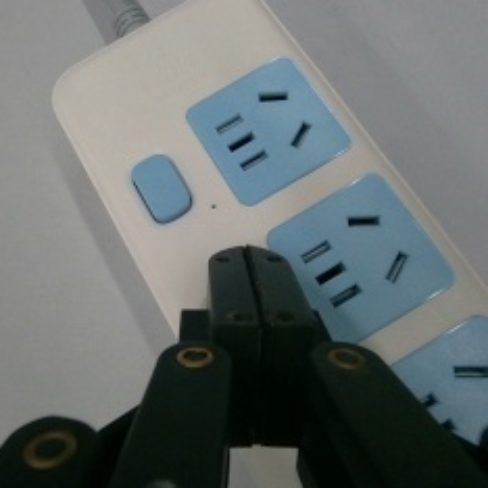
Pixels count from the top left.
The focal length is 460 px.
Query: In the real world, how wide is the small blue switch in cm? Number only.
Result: 1.2
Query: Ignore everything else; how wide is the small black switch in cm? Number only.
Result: Not found
